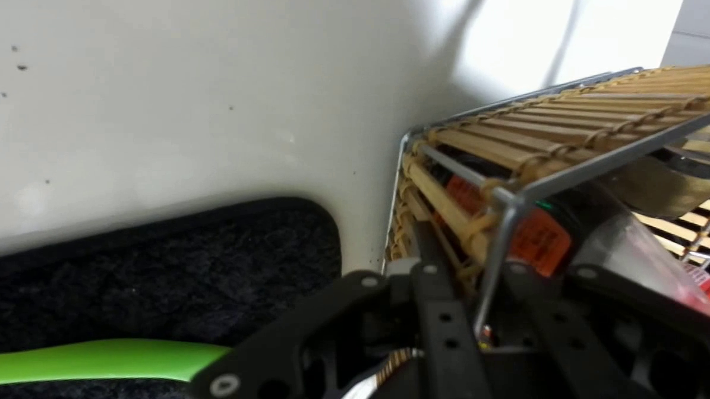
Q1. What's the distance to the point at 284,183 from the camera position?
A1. about 20 centimeters

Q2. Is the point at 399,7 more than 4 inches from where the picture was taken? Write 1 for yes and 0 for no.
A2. 1

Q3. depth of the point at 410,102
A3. about 23 centimeters

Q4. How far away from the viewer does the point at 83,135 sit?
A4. about 14 centimeters

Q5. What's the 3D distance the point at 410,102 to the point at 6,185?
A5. about 17 centimeters

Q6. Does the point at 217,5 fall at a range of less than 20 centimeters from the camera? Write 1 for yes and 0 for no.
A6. 1

